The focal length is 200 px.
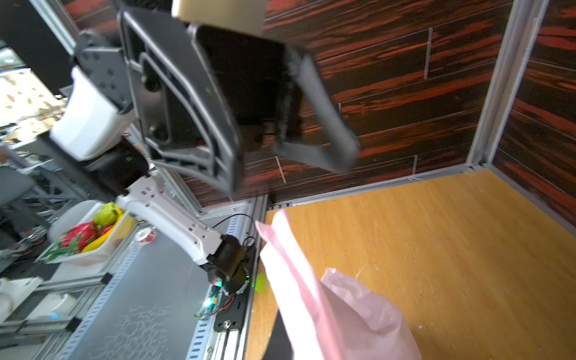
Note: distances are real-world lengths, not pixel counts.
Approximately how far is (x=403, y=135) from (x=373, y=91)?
17.2cm

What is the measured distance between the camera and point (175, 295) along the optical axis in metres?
0.548

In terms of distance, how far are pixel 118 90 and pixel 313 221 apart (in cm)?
52.9

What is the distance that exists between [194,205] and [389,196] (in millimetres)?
698

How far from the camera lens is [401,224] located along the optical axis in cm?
53.8

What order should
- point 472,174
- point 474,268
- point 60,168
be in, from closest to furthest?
point 60,168
point 474,268
point 472,174

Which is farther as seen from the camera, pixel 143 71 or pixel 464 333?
pixel 464 333

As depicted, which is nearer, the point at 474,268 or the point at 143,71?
the point at 143,71

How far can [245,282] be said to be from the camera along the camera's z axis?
0.512m

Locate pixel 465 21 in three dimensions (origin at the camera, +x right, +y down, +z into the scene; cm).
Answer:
(39.8, -34.0, 46.8)

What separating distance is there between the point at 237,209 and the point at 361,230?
0.445 m

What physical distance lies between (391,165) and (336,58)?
1.250ft

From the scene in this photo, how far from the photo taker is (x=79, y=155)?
0.262m

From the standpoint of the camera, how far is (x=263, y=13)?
124mm

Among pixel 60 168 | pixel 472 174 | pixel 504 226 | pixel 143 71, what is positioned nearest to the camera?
pixel 143 71

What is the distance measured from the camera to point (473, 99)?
56.7cm

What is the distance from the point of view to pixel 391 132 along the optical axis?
2.060 ft

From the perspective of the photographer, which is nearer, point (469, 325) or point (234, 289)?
point (469, 325)

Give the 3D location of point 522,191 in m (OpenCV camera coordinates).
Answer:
(0.603, 0.036, 0.531)

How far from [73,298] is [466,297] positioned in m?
1.057

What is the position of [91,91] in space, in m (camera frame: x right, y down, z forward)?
(-0.206, -0.081, 0.205)

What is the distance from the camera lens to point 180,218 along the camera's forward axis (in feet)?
1.262

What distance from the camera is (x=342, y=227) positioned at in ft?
1.901
